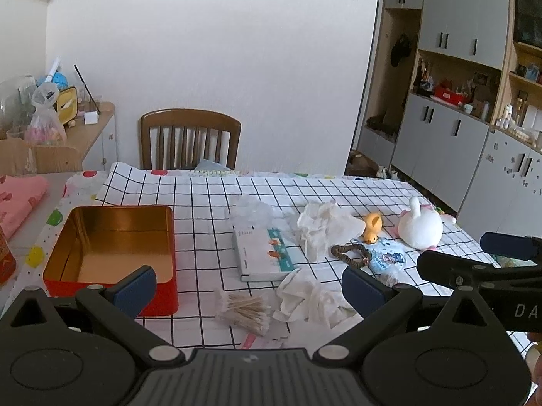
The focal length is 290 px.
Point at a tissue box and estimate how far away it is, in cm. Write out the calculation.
Location: (262, 251)
Edges: (238, 255), (287, 252)
Span in the image = √((287 − 238)² + (255 − 252)²) = 49 px
True span ≈ 8.4 cm
Depth = focal length × true span / span in the image = 290 × 8.4 / 49 = 49.7 cm
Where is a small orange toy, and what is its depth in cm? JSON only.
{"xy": [373, 219], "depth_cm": 60.0}
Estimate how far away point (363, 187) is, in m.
0.806
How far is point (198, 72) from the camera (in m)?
1.229
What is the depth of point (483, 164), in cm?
173.7
